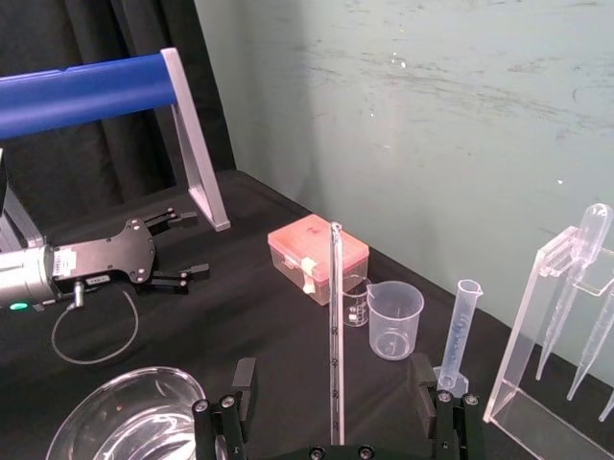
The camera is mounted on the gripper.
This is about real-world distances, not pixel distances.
What distance separates pixel x=89, y=133 from pixel x=366, y=438?
Answer:
105.5 centimeters
What's the range from the camera to pixel x=366, y=438?
Answer:
33.6 centimeters
Work out how far pixel x=64, y=128 is from pixel x=104, y=121.
Answer:
11.5 centimeters
Camera-to-pixel x=584, y=151 range?
Answer:
52.7 centimeters
What's the camera depth reading for pixel x=64, y=128?
Answer:
100.3 centimeters
Would you say pixel x=89, y=133 lies more than 70 centimeters from where the camera is?
Answer:
Yes
Measure pixel x=584, y=151 to pixel x=485, y=321, straight line.
Answer:
30.0 centimeters
